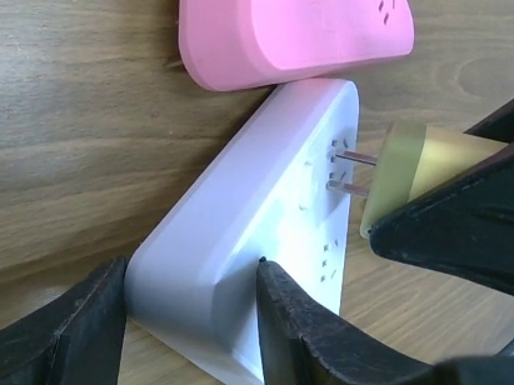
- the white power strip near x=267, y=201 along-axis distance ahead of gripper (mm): 15
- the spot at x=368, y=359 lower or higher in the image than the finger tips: lower
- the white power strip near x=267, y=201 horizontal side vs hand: right
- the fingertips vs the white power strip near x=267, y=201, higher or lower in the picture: lower
